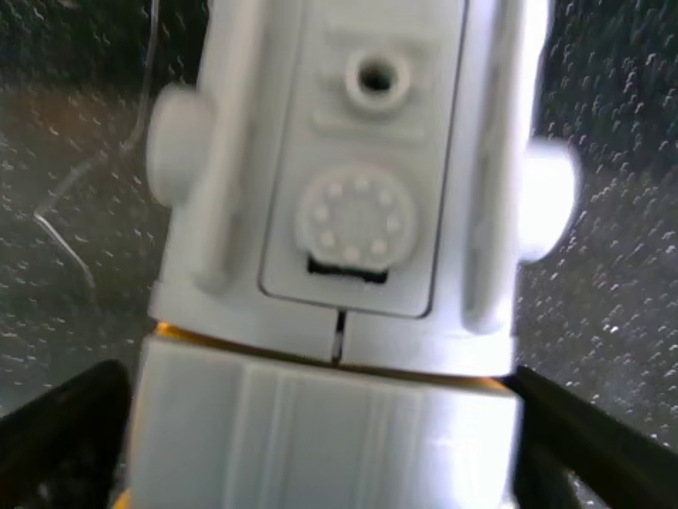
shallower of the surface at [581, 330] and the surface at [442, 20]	The surface at [442, 20].
